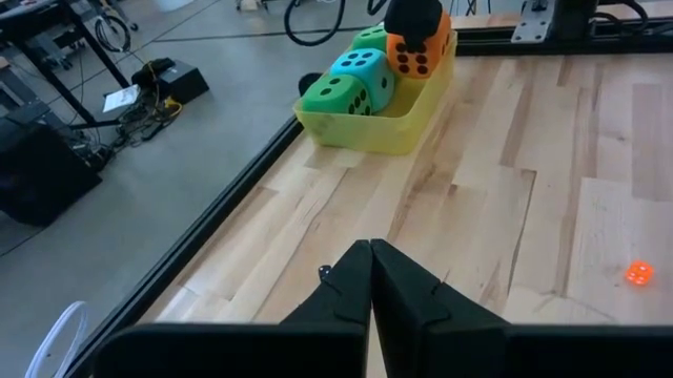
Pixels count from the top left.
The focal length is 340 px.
How far forward must the end effector still travel before its fingertips draw level with the yellow tray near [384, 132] in centimeters? Number only.
Answer: 36.3
How far ahead of the fingertips, along the gripper's axis, is the green die near [338, 95] in centimeters? Number only.
Answer: 39.4
Follow the gripper's pointing line: does it get within 1.2 cm of the green die near [338, 95]? True or false?
Answer: false
teleop check: sideways distance from claw to the yellow tray in centimeters?
Answer: right: 4.9
